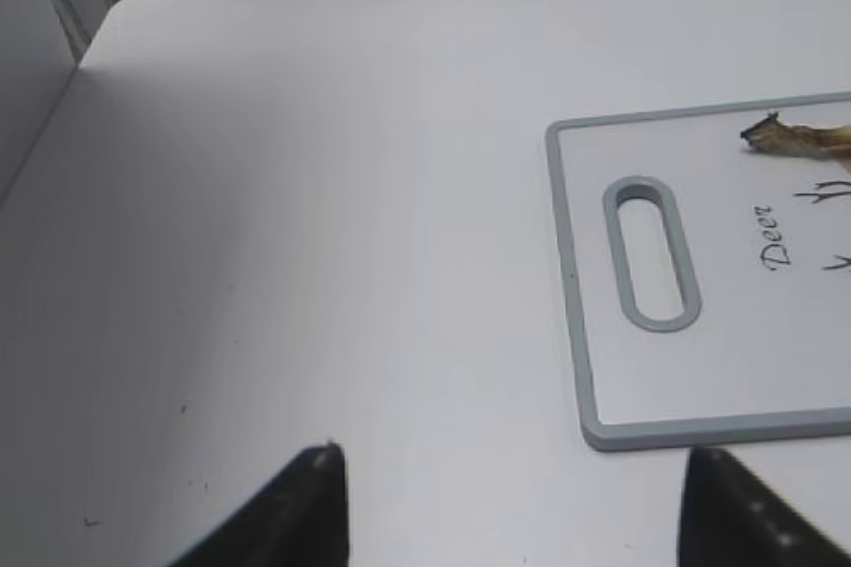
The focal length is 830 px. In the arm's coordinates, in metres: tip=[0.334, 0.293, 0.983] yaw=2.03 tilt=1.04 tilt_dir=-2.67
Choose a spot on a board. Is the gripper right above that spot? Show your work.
Board: at (766, 365)
Going straight down, the gripper lands: below the picture
Gap right in the picture ≈ 0.118 m
Gap up in the picture ≈ 0.168 m
Picture right, in the arm's axes = (cos(yaw), sin(yaw)) = (cos(2.03), sin(2.03)) = (-0.443, 0.896)
Picture up, in the arm's axes = (-sin(yaw), cos(yaw)) = (-0.896, -0.443)
Move = gap right * picture right + gap up * picture up = 0.118 * (-0.443, 0.896) + 0.168 * (-0.896, -0.443) = (-0.203, 0.031) m
New position = tip + move = (0.334, 0.293) + (-0.203, 0.031) = (0.131, 0.324) m
Distance to move = sqrt((-0.203)^2 + 0.031^2) = 0.205 m
Lined up (within 0.02 m)? 0.205 >= 0.02, so no
